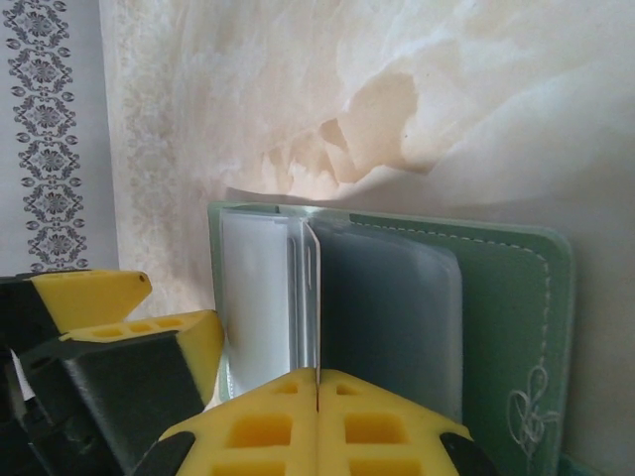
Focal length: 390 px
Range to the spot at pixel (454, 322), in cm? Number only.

8.6

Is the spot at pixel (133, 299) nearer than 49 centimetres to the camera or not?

Yes.

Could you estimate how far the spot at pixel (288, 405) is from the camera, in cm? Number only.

7.3

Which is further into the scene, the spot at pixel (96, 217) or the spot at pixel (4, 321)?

spot at pixel (96, 217)

